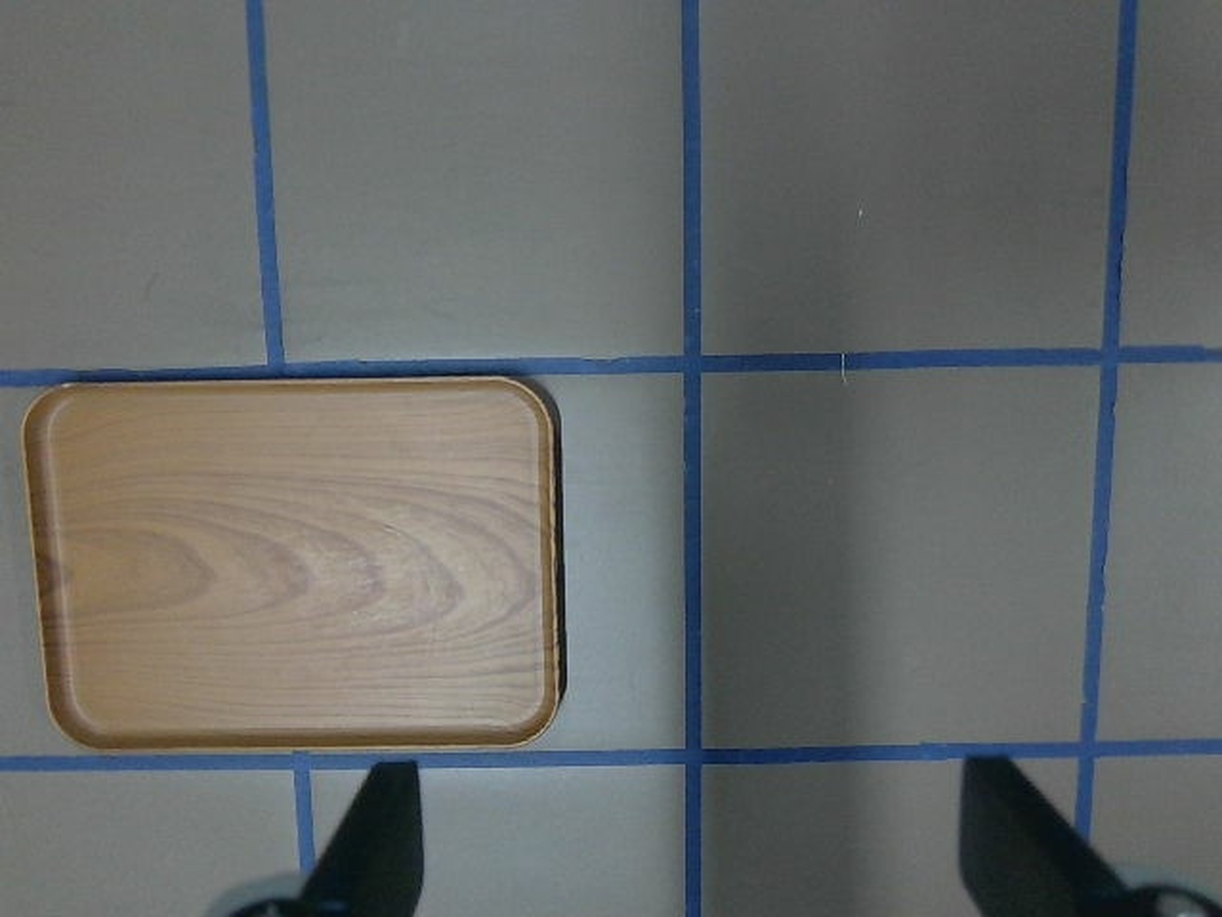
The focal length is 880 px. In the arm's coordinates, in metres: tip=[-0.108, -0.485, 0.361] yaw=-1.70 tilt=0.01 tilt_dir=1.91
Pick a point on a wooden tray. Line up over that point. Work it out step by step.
Wooden tray: pixel (287, 564)
Going straight down, the gripper lands at: (645, 489)
Gap right in the picture: about -0.214 m
Gap up in the picture: about -0.043 m
Picture right, in the arm's axes = (cos(yaw), sin(yaw)) = (cos(-1.70), sin(-1.70)) = (-0.129, -0.992)
Picture up, in the arm's axes = (-sin(yaw), cos(yaw)) = (0.992, -0.129)
Move = gap right * picture right + gap up * picture up = -0.214 * (-0.129, -0.992) + (-0.043) * (0.992, -0.129) = (-0.015, 0.218) m
New position = tip + move = (-0.108, -0.485) + (-0.015, 0.218) = (-0.123, -0.267) m
Distance to move = sqrt((-0.015)^2 + 0.218^2) = 0.219 m
Lined up before moving (within 0.02 m)? 0.219 >= 0.02, so no
